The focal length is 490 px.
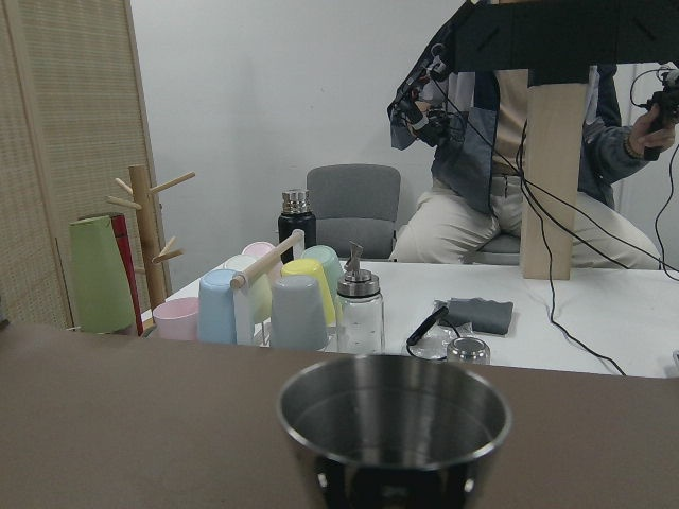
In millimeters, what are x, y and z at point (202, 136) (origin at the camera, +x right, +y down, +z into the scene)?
(-700, -614, 2501)

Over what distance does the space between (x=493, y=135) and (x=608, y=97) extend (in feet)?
1.189

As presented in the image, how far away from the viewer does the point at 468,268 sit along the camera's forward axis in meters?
1.142

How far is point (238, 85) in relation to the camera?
239.1 centimetres

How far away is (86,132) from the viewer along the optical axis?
5.060 feet

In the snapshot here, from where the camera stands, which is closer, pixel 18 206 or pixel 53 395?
pixel 53 395

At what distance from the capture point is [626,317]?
2.795 feet

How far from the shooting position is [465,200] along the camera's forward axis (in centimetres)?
140.7

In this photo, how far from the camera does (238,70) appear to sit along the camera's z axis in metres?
2.372

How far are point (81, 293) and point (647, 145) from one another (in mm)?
1233

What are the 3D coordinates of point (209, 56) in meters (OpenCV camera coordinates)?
(-0.630, -0.969, 2.380)

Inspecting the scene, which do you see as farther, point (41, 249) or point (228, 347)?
point (41, 249)

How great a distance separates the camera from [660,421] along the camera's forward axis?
1.319ft

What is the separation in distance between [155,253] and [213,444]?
476mm

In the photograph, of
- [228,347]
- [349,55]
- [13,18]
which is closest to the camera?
[228,347]

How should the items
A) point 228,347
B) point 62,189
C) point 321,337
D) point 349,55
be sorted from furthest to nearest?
point 349,55, point 62,189, point 321,337, point 228,347

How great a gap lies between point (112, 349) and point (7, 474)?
20.7cm

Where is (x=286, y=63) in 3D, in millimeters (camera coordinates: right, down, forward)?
(-250, -913, 2317)

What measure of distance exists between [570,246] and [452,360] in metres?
0.522

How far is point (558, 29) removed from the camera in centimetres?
92.3

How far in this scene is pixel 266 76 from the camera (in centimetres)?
235.3

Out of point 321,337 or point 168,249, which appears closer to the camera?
point 321,337

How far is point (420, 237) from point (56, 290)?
1.094 meters
